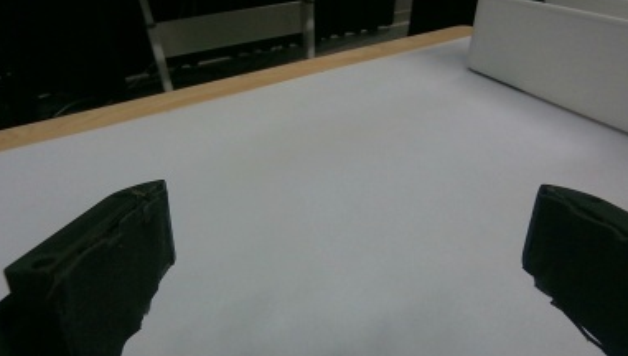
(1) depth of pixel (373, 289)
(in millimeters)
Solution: 212 mm.
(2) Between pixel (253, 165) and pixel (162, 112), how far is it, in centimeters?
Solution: 14.7 cm.
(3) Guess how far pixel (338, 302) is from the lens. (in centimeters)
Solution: 20.6 cm.
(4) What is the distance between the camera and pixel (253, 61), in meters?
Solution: 2.179 m.
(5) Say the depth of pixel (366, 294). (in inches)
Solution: 8.3 in.
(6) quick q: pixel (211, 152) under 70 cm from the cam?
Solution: Yes.
